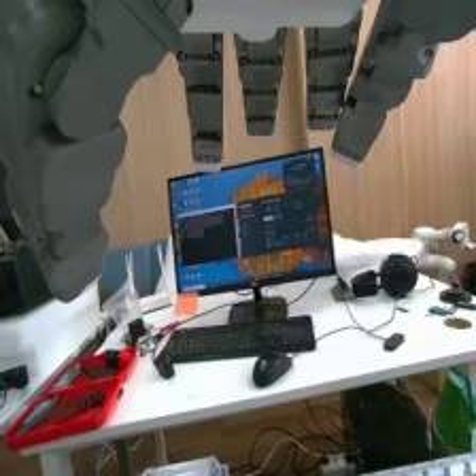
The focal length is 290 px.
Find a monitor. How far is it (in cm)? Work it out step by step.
Position in the image: (251, 226)
Endpoints: (172, 238), (330, 221)
Apparent span = √((330 − 172)² + (238 − 221)²) = 159 px
True span ≈ 54.3 cm
Distance = focal length × true span ÷ apparent span = 290 × 54.3 ÷ 159 = 99.0 cm
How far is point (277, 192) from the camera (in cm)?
98.9
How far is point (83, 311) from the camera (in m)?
1.10
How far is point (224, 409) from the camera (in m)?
0.62
